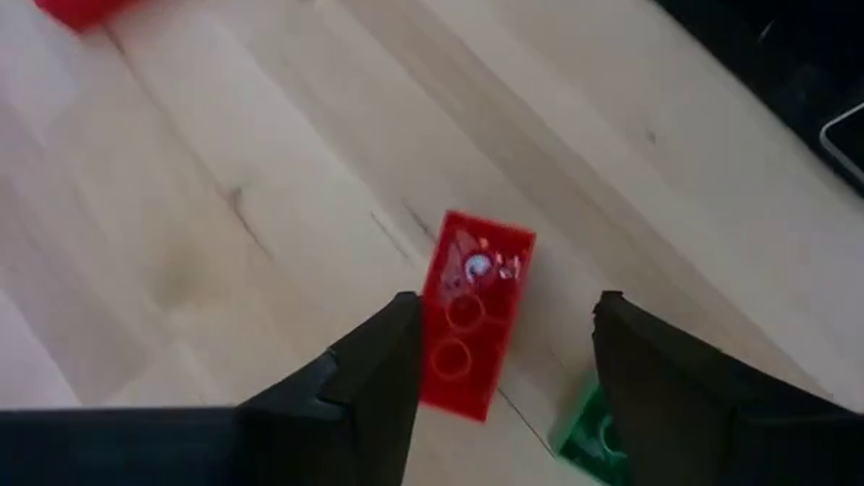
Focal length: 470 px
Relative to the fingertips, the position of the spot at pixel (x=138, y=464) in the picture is lower.
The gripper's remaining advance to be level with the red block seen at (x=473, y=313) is 0.041 m.
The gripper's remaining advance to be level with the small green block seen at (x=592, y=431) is 0.036 m.
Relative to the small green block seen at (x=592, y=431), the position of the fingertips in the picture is higher.
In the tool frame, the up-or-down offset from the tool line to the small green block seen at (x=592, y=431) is 0.069 m down.
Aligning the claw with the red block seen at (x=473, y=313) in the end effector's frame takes 0.008 m to the left and 0.024 m down.
